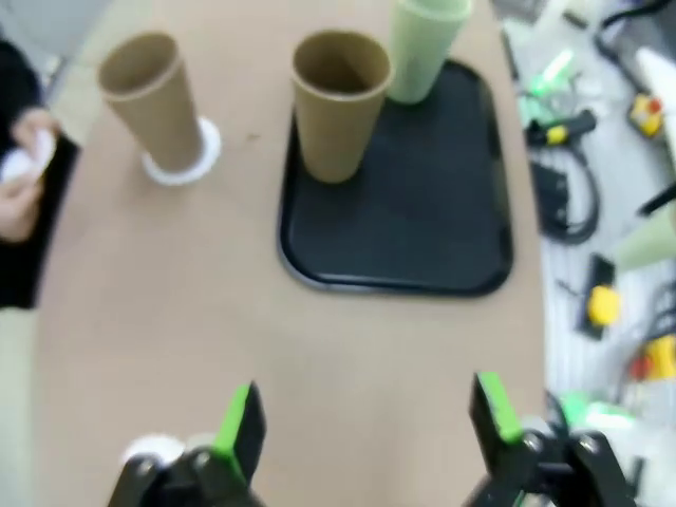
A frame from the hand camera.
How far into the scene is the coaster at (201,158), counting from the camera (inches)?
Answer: It's roughly 16.7 inches from the lens.
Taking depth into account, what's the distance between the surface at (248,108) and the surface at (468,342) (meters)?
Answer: It's about 0.381 meters.
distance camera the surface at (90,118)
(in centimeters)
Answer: Depth: 135.1 centimeters.
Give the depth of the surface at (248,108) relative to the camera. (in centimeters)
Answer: The camera is 45.4 centimeters from the surface at (248,108).
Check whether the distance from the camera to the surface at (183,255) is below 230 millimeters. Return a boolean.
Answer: False
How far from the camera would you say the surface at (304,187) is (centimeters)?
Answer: Around 42.4 centimeters.
